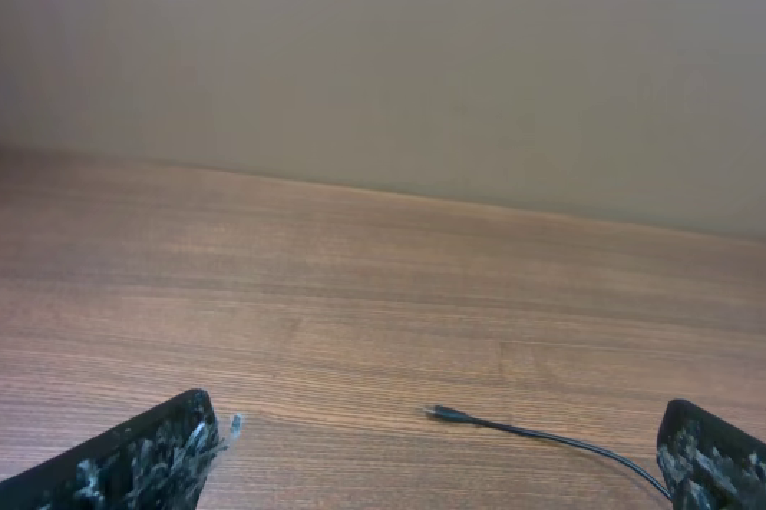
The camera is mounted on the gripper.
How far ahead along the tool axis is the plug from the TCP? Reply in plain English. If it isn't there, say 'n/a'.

Something like 16.1 cm.

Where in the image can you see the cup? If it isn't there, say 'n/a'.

n/a

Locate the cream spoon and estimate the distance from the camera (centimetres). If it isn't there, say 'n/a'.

n/a

